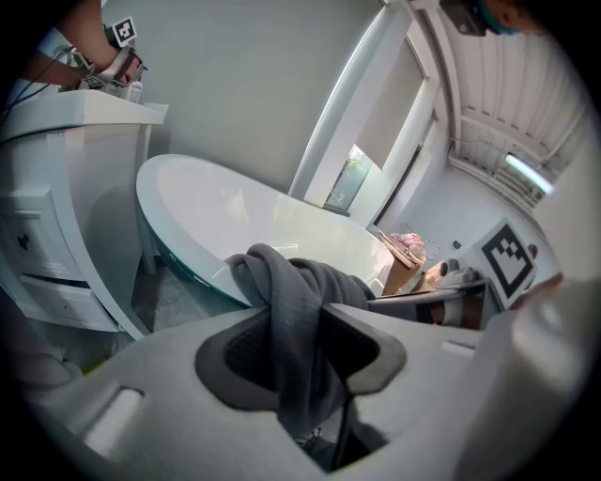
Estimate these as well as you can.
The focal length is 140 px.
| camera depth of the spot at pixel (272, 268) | 10.6cm |
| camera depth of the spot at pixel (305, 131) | 79.3cm |
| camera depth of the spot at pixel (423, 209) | 255.7cm |
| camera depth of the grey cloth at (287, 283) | 10.0cm |
